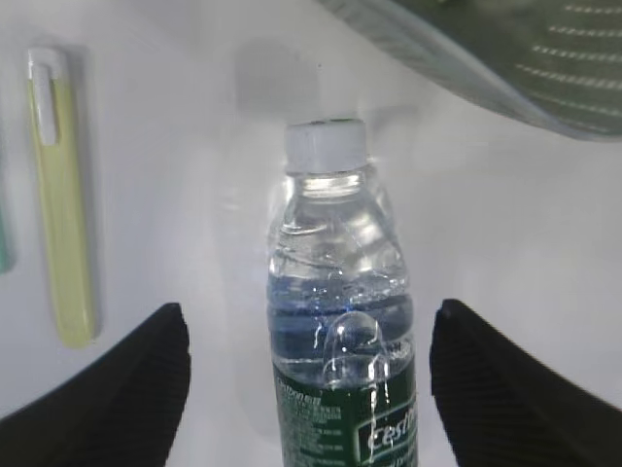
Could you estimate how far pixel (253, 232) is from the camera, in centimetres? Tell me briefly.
Along the camera's viewing axis, pixel (253, 232) is 21.8 cm out.
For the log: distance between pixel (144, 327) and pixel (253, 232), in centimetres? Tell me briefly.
A string stretched from pixel (144, 327) to pixel (253, 232) would measure 11.8 cm.
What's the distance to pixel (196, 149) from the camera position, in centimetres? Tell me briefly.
In camera coordinates, pixel (196, 149) has a depth of 20.7 cm.
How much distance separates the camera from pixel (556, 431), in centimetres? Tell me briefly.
The estimated depth of pixel (556, 431) from the camera is 6.7 cm.
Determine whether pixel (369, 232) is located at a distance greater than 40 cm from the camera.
No.
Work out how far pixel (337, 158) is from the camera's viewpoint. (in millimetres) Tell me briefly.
The range from the camera to pixel (337, 158) is 173 mm.
